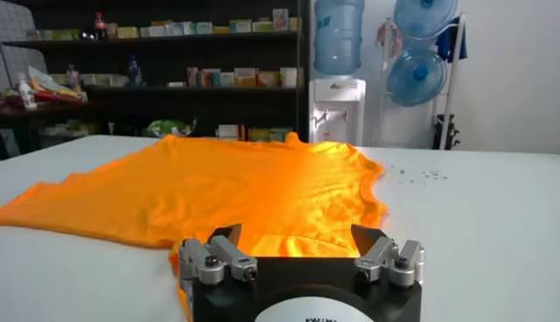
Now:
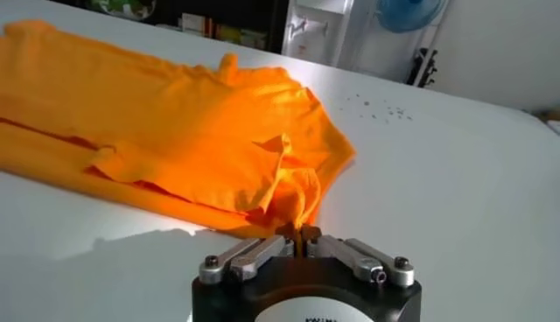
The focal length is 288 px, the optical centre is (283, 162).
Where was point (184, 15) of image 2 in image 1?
[220, 126]
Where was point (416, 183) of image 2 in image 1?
[467, 232]
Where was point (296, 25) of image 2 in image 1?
[318, 117]
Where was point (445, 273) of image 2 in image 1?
[522, 307]
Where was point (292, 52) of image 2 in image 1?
[318, 139]
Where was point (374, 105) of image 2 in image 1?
[409, 172]
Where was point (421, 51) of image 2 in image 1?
[438, 117]
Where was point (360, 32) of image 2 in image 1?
[376, 113]
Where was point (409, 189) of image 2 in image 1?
[463, 238]
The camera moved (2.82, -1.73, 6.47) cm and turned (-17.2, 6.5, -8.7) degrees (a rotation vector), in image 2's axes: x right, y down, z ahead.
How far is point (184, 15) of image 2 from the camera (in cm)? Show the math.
In image 1: (220, 126)
Lens distortion: small
Without the rotation = (220, 126) rotated by (17.2, -6.5, 8.7) degrees = (191, 16)
Parallax in x = 191 − 184 = 7 px, too small to triangulate
Depth ≈ 173.0 cm
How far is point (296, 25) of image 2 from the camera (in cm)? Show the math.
In image 1: (318, 117)
Lens distortion: small
Without the rotation = (318, 117) rotated by (17.2, -6.5, 8.7) degrees = (301, 26)
Parallax in x = 301 − 296 = 5 px, too small to triangulate
Depth ≈ 142.0 cm
